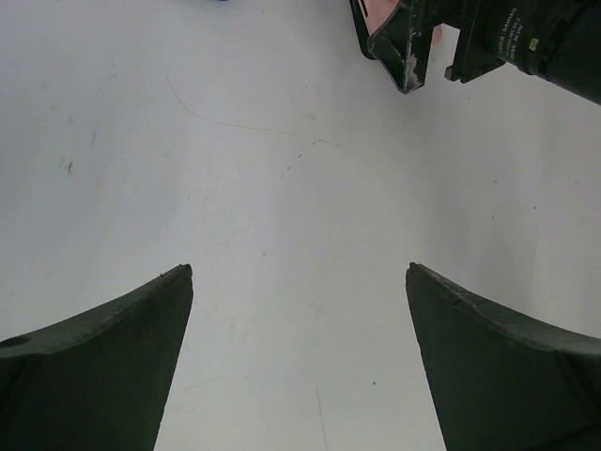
<question>the depth at the spot at pixel <483, 169> (cm)? Just the number.</question>
<answer>40.8</answer>
<question>How far away from the viewer does the spot at pixel <461, 211> sit (cm)? Just the number.</question>
<answer>39.9</answer>
<question>Please compare the spot at pixel <541, 194> and the spot at pixel <158, 32> and say which is nearer to the camera.</question>
<answer>spot at pixel <158, 32></answer>
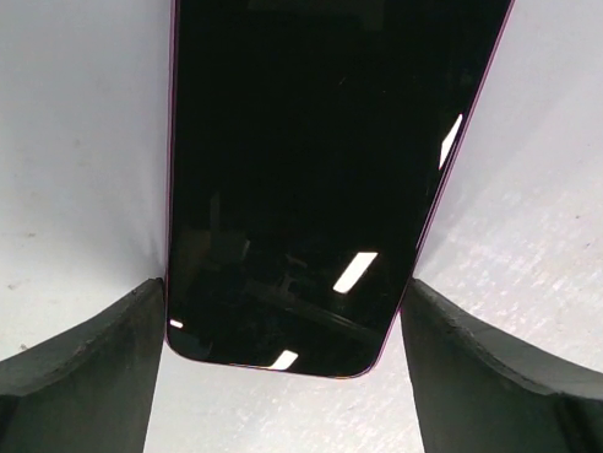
<question>the depth at the spot at pixel <223, 31> (cm)? Just the number.</question>
<answer>9.9</answer>
<question>How far away from the viewer does the spot at pixel <273, 161> sit (cm)? Just the number.</question>
<answer>11.6</answer>
<question>Please compare the spot at pixel <94, 280> and the spot at pixel <506, 345> and say which is nearer to the camera.</question>
<answer>spot at pixel <506, 345></answer>
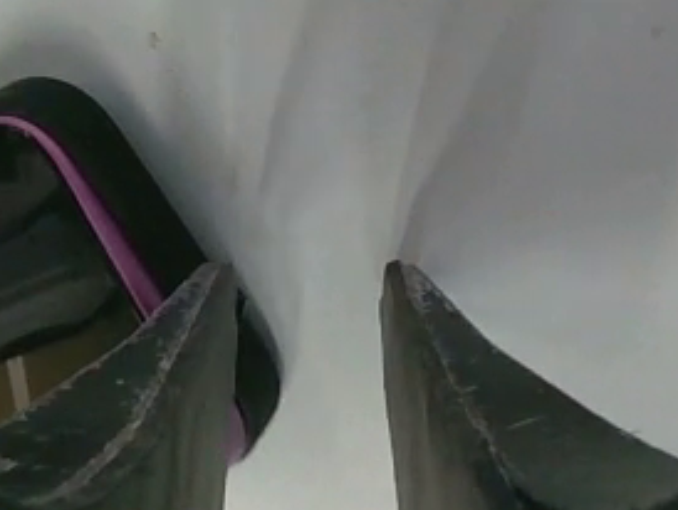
<question>the depth at the spot at pixel <580, 144> (cm)? Just the number.</question>
<answer>13.7</answer>
<question>How far away from the viewer does the spot at pixel <226, 380> sit (cm)? Just the number.</question>
<answer>13.7</answer>
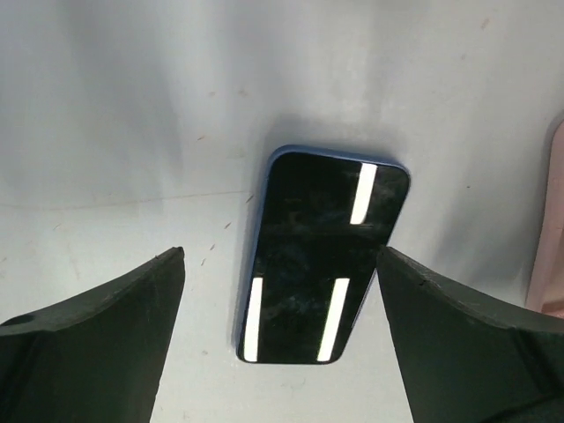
<question>the depth at the spot at pixel <93, 175> (cm)? Just the number.</question>
<answer>15.7</answer>
<question>How far away from the viewer does the spot at pixel <494, 69> sit (cm)? Just the number.</question>
<answer>15.6</answer>
